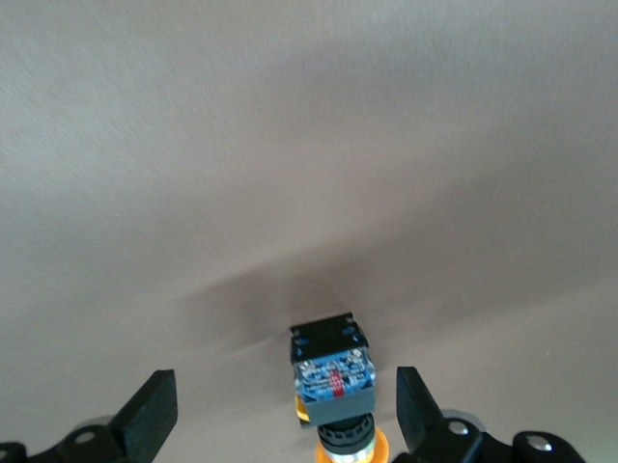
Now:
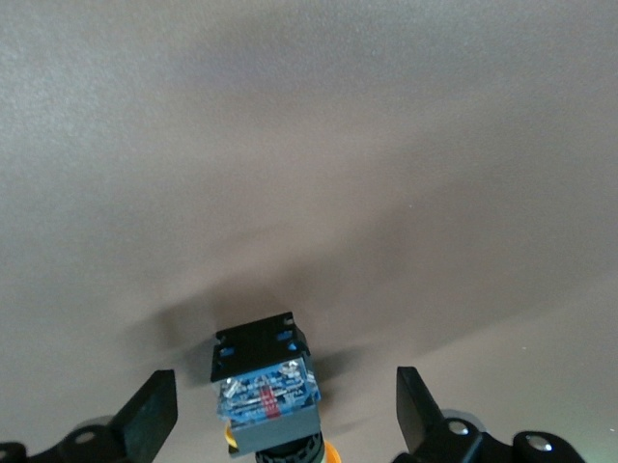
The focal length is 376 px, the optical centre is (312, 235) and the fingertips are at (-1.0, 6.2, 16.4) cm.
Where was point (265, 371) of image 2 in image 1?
[335, 357]
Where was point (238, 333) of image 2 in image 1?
[309, 327]
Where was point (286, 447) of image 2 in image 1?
[346, 422]
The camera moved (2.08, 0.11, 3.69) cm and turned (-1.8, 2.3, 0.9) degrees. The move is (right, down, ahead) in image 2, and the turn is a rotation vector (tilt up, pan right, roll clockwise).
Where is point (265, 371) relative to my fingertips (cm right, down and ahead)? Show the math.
Same point in image 1: (335, 357)
Lens distortion: small
Corrected for the turn = (335, 357) rotated by (1.8, -2.3, -0.9) degrees = (322, 344)
Disparity in x = 322 - 265 = 57 px
Pixels from centre = 322 - 312 = 10 px
Depth = (focal length * move right - pixels from centre * move ahead) / disparity = (376 * 2.08 - 10 * 3.69) / 57 = (782.08 - 36.9) / 57 = 745.18 / 57 = 13.1 cm
Right of the camera = (x - centre x) * depth / focal length = (265 - 312) * 13.1 / 376 = -1.6 cm
Down from the camera = (y - centre y) * depth / focal length = (371 - 235) * 13.1 / 376 = 4.7 cm
From the fingertips = (right, down, depth) - fingertips = (-1.6, 4.7, 13.1) - (-1.0, 6.2, 16.4) = (-0.6, -1.5, -3.3) cm
Would closing now pinch that exact spot? maybe
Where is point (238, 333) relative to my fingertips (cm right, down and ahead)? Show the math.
Same point in image 1: (309, 327)
Lens distortion: small
Corrected for the turn = (309, 327) rotated by (1.8, -2.3, -0.9) degrees = (295, 315)
Disparity in x = 295 - 238 = 57 px
Pixels from centre = 295 - 312 = -17 px
Depth = (focal length * move right - pixels from centre * move ahead) / disparity = (376 * 2.08 - (-17) * 3.69) / 57 = (782.08 - (-62.73)) / 57 = 844.81 / 57 = 14.8 cm
Right of the camera = (x - centre x) * depth / focal length = (238 - 312) * 14.8 / 376 = -2.9 cm
Down from the camera = (y - centre y) * depth / focal length = (333 - 235) * 14.8 / 376 = 3.9 cm
From the fingertips = (right, down, depth) - fingertips = (-2.9, 3.9, 14.8) - (-1.0, 6.2, 16.4) = (-1.9, -2.3, -1.6) cm
Would closing now pinch that exact spot? no
